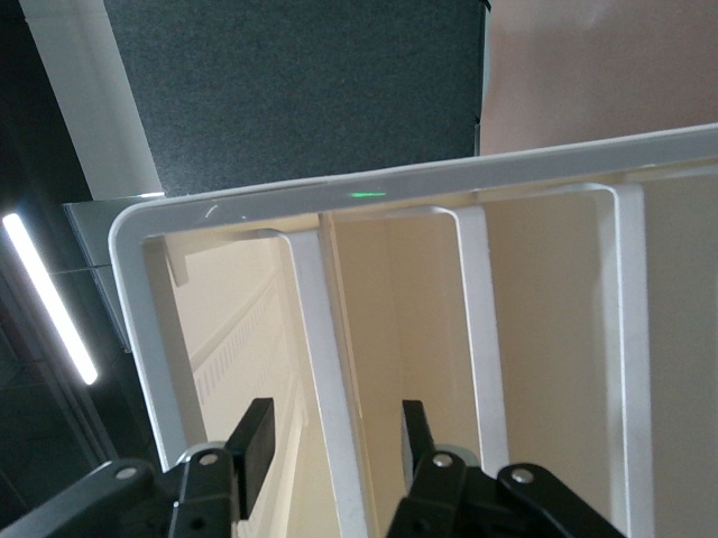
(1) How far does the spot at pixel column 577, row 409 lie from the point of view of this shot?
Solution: The spot at pixel column 577, row 409 sits about 9.1 in away.
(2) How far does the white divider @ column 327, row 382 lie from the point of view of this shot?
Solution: The white divider @ column 327, row 382 sits about 7.0 in away.
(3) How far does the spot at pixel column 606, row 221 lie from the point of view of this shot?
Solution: The spot at pixel column 606, row 221 sits about 7.4 in away.
